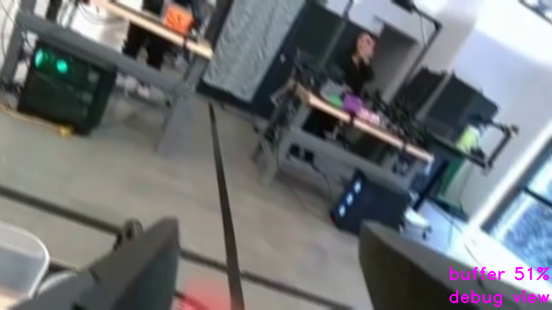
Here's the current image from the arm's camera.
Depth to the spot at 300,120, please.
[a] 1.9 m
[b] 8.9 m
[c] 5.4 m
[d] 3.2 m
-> d
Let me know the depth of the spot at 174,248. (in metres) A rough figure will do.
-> 0.1 m
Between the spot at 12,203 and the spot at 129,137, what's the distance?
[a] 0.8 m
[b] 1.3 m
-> b
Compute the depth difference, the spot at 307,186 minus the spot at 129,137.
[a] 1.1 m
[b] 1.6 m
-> a
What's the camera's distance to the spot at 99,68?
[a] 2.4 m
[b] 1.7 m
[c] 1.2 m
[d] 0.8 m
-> a
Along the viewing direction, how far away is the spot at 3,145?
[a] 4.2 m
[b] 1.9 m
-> b
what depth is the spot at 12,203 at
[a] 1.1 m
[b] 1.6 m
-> b
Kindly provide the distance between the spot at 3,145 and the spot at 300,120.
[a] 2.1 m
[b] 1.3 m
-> a
